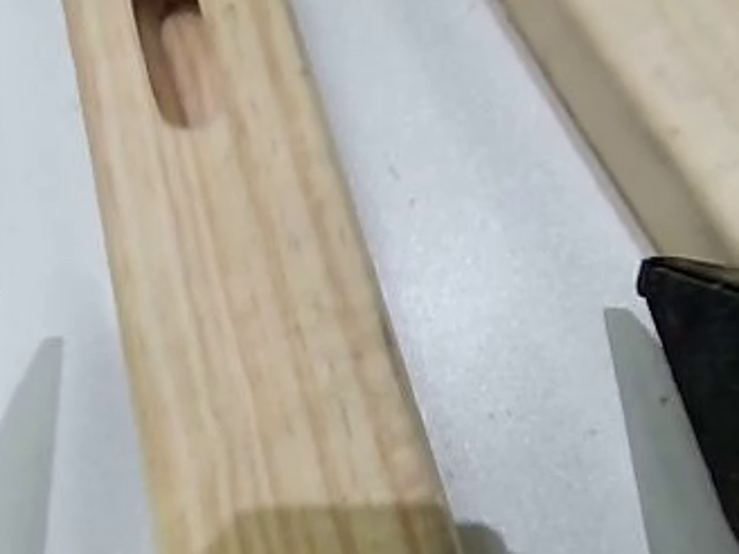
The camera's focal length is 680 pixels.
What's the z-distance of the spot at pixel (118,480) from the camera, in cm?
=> 11.0
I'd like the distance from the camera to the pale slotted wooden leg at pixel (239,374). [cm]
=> 9.1
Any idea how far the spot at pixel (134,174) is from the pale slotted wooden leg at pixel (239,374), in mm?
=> 37
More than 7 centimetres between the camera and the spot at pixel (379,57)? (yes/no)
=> Yes.
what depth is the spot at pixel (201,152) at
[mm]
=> 103
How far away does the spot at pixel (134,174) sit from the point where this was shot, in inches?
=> 4.1
